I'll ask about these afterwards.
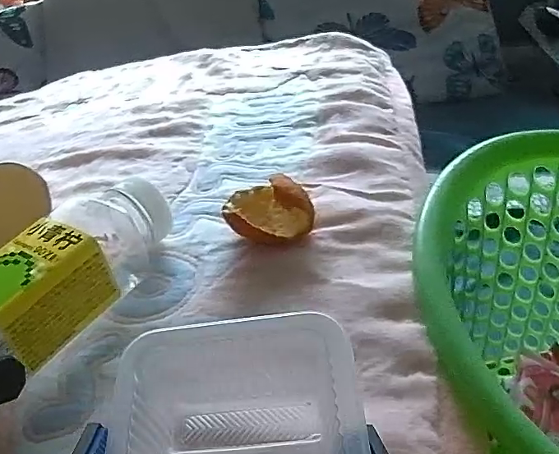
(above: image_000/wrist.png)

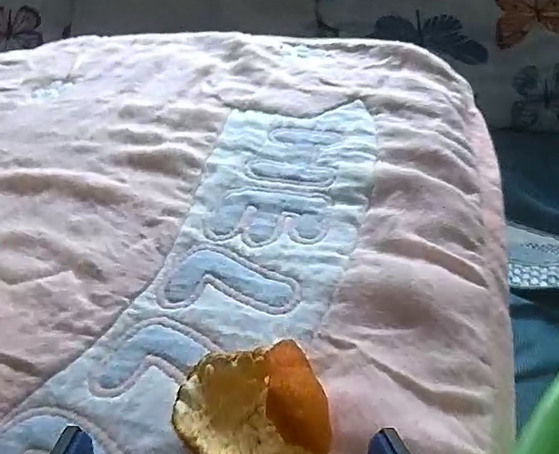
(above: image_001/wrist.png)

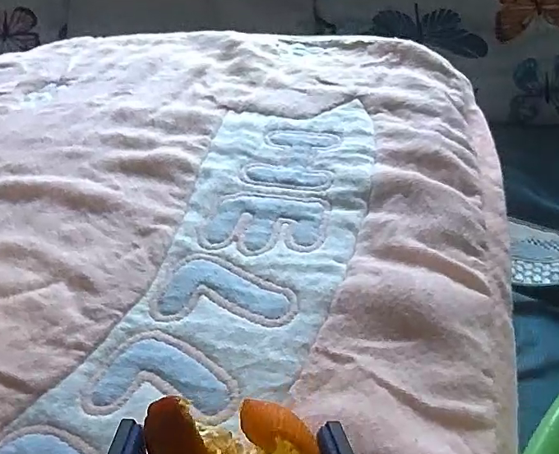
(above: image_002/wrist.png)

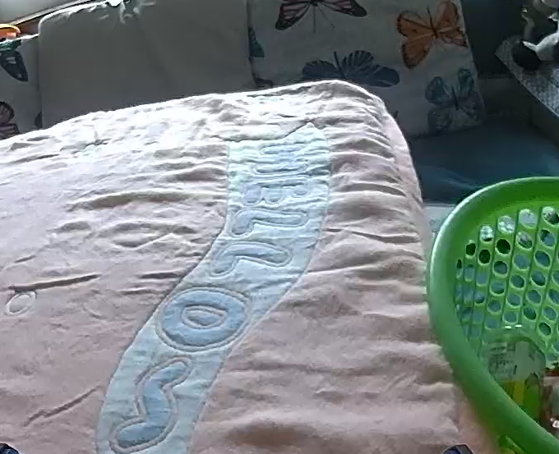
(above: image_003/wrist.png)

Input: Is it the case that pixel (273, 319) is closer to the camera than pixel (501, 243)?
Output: Yes
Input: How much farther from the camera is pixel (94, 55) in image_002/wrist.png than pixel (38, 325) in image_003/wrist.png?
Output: 13.8 centimeters
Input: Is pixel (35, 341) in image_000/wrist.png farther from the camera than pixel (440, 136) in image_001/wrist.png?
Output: No
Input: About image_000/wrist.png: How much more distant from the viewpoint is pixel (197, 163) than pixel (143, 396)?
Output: 23.9 centimeters
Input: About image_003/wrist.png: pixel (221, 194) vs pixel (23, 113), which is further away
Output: Pixel (23, 113)
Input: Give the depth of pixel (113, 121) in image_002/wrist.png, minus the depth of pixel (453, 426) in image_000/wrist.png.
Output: 16.5 centimeters
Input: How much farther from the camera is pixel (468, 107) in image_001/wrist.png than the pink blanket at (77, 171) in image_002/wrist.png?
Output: 8.9 centimeters
